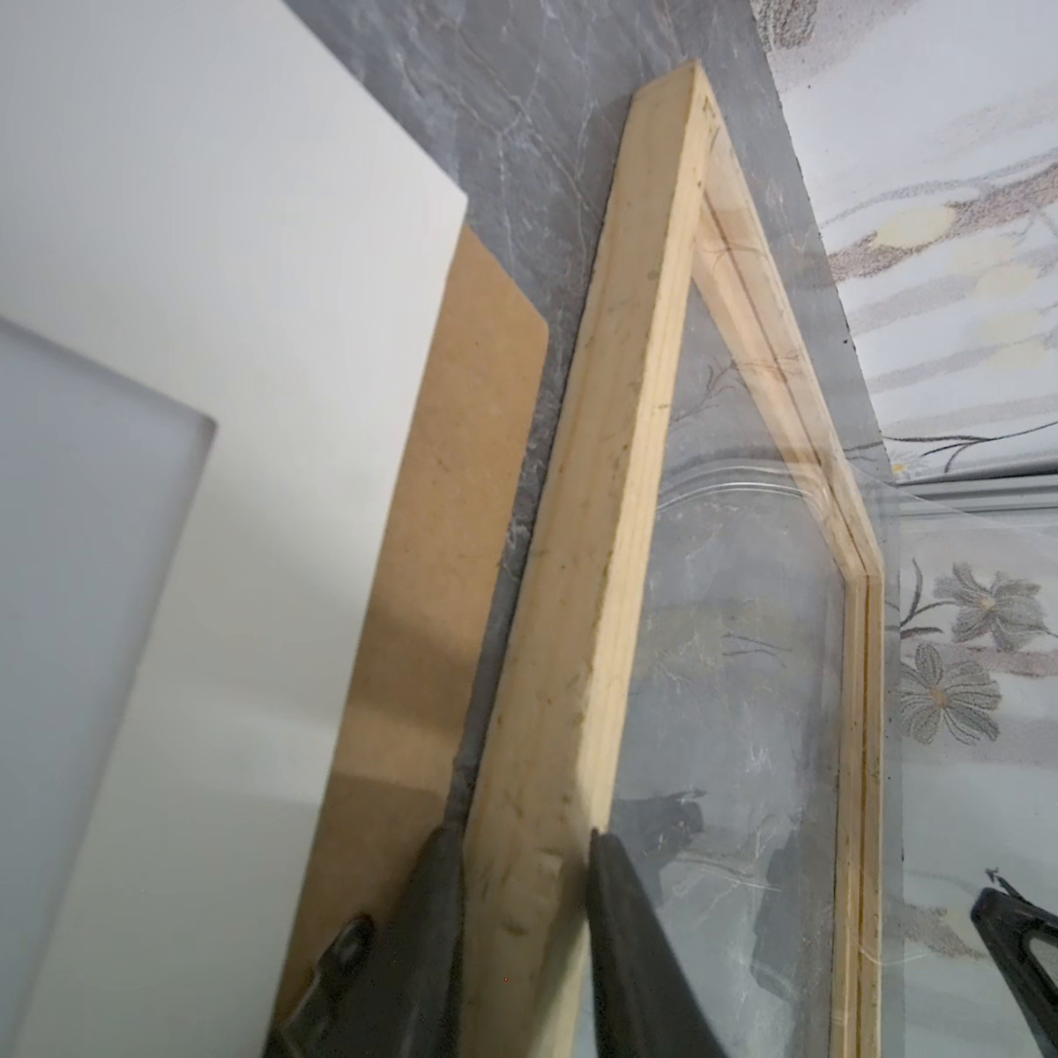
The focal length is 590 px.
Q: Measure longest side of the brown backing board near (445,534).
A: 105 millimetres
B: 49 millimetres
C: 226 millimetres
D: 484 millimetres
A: A: 105 millimetres
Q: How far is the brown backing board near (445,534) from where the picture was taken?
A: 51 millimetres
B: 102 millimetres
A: B: 102 millimetres
